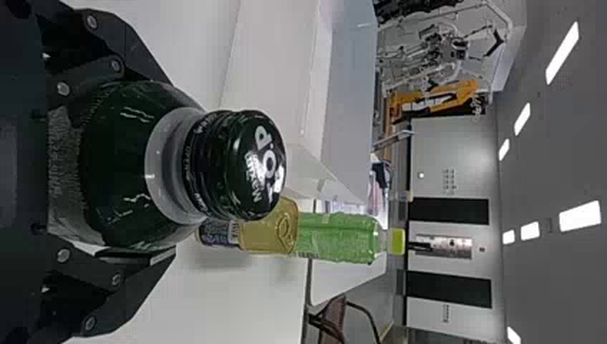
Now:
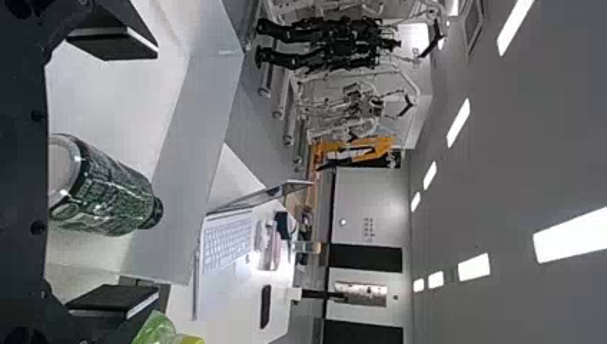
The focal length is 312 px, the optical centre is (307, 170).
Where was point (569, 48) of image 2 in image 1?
out of view
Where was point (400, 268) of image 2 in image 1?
[486, 220]
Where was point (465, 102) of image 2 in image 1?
[573, 26]
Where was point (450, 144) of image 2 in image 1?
[549, 79]
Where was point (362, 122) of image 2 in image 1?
[442, 68]
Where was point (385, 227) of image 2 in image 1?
[469, 178]
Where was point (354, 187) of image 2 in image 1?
[433, 138]
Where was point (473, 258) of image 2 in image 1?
[578, 207]
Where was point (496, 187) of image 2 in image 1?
out of view
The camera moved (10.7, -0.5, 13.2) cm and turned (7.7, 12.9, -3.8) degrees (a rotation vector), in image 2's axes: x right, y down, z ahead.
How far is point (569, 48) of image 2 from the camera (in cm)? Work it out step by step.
Same point in image 1: out of view, so can't triangulate
Depth by eye ≈ 265.4 cm
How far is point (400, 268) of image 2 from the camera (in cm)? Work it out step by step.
Same point in image 1: (486, 220)
Lens distortion: small
Corrected for the turn = (486, 220) rotated by (-7.7, -12.9, 3.8) degrees = (401, 266)
Disparity in y = 266 − 268 = -2 px, too small to triangulate
Depth by eye ≈ 707.9 cm
